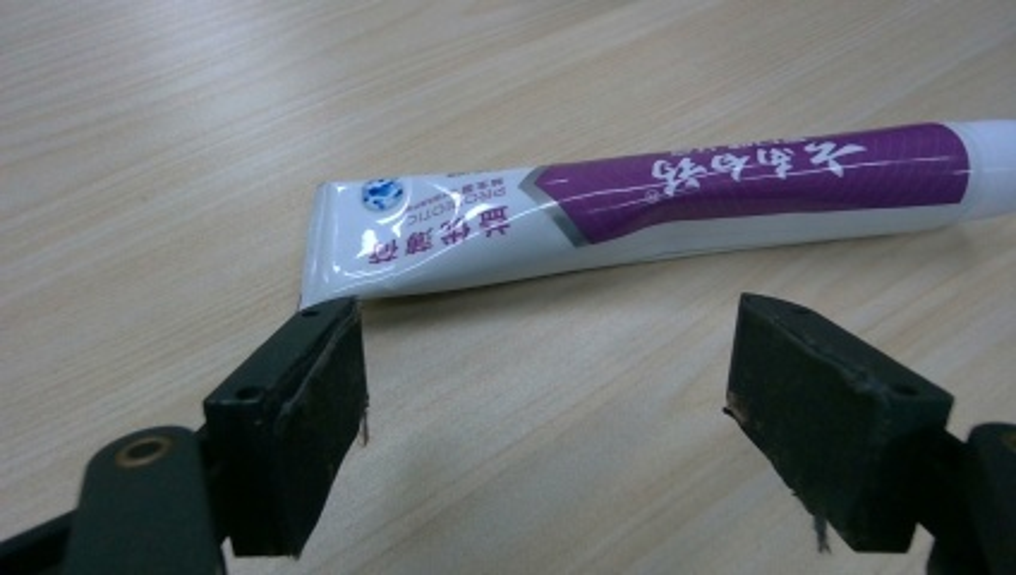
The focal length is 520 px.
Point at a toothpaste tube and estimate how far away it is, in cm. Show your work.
Position in the image: (413, 233)
Edge pixels: (652, 153), (663, 258)
Span in the image = √((663 − 652)² + (258 − 153)²) = 106 px
Physical span ≈ 2.9 cm
Distance = focal length × physical span / span in the image = 520 × 2.9 / 106 = 14.2 cm
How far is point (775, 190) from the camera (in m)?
0.132
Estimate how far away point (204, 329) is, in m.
0.143
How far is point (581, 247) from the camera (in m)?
0.137
